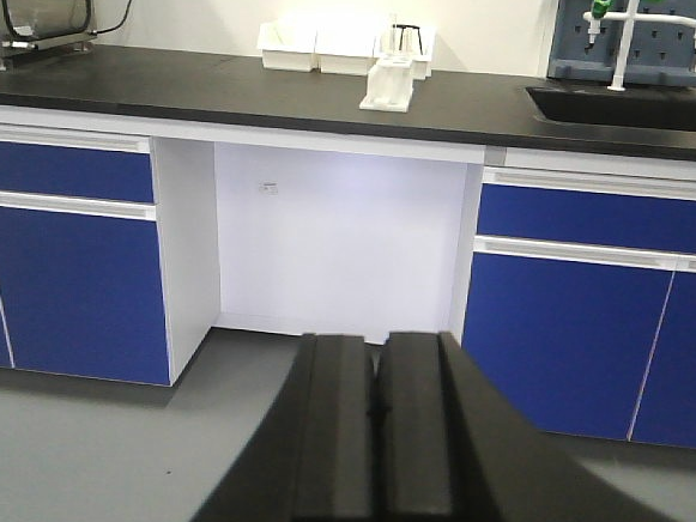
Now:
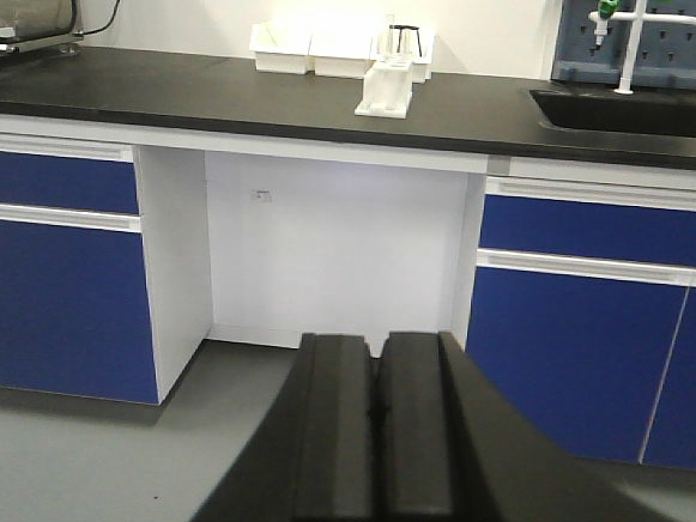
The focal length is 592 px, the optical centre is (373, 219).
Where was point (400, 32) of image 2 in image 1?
[402, 31]
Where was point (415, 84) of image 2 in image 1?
[416, 81]
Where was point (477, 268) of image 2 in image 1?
[474, 254]
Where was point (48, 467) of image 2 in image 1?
[65, 445]
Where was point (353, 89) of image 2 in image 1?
[358, 85]
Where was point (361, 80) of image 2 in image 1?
[365, 77]
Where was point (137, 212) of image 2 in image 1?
[152, 201]
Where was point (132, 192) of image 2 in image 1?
[148, 181]
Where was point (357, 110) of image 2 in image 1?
[361, 105]
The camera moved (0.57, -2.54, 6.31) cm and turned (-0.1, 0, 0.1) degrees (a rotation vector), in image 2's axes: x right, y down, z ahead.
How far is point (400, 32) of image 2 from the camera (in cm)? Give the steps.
Match in image 1: (402, 31)
Lens distortion: small
With the camera's turn undone = (402, 31) rotated by (0.1, 0, -0.1) degrees = (402, 30)
Shift in x = 402 - 400 = 2 px, too small to triangulate
Depth by eye ≈ 155.3 cm
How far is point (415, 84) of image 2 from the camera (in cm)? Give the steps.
Match in image 1: (416, 81)
Lens distortion: small
With the camera's turn undone = (416, 81) rotated by (0.1, 0, -0.1) degrees = (416, 80)
Shift in y = 80 - 84 = -4 px, too small to triangulate
Depth by eye ≈ 151.0 cm
